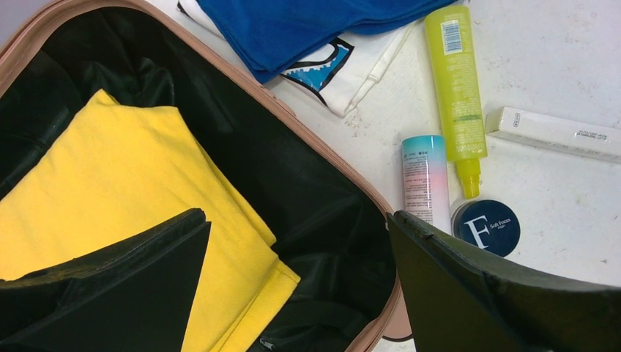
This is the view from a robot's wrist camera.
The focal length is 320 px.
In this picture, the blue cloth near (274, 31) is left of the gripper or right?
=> left
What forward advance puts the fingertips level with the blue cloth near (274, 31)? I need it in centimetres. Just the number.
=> 26.9
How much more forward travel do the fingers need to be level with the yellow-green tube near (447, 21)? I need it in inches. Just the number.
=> 10.6
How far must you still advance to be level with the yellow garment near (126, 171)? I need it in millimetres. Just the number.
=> 107
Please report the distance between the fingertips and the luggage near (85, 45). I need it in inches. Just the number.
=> 12.8
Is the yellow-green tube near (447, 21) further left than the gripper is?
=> No
